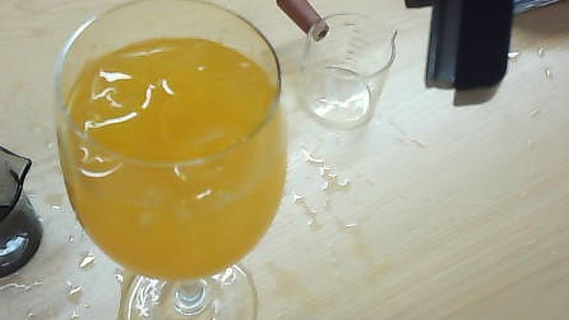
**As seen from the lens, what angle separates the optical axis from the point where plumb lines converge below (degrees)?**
33

